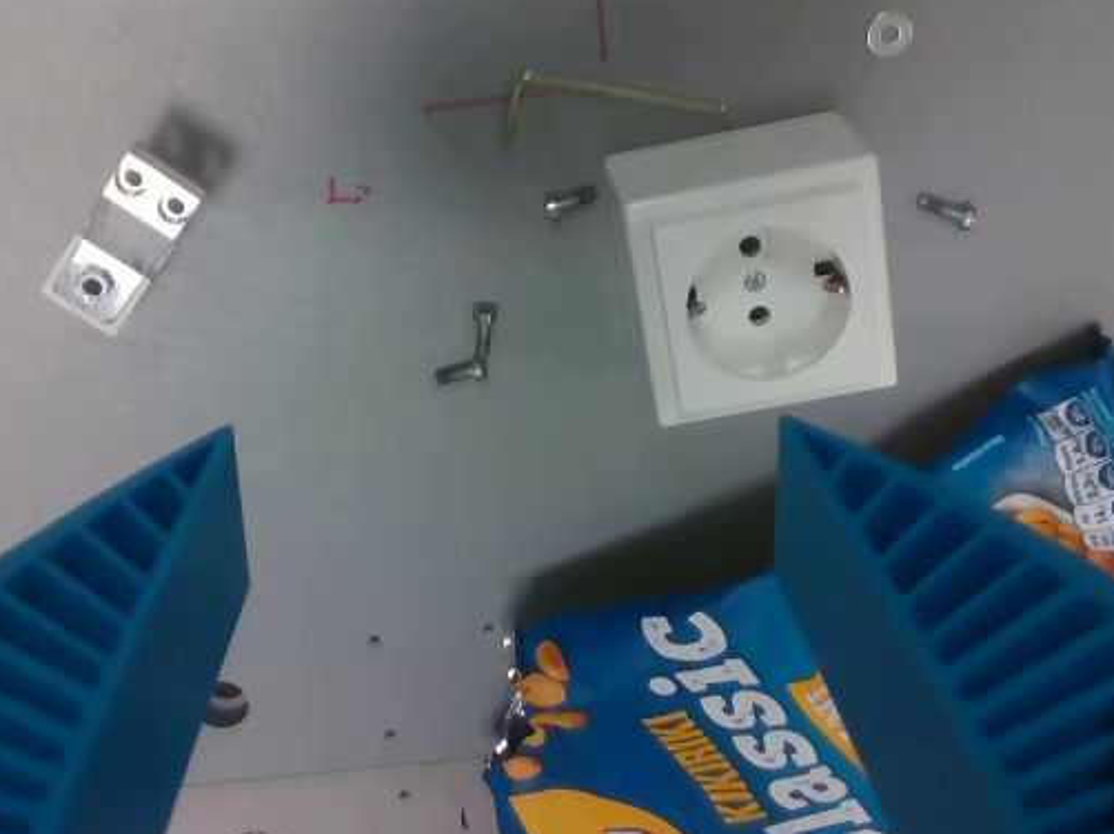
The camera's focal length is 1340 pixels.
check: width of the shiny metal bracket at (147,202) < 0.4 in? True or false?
false
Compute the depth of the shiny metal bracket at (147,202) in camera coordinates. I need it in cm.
Somewhere near 36.5 cm.
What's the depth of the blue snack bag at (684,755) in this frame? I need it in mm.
That's 431 mm.
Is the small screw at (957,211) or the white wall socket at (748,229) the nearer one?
The nearer one is the white wall socket.
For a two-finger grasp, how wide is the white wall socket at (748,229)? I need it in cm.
Probably around 6.7 cm.
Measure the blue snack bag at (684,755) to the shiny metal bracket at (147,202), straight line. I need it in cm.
I'd say 23.7 cm.
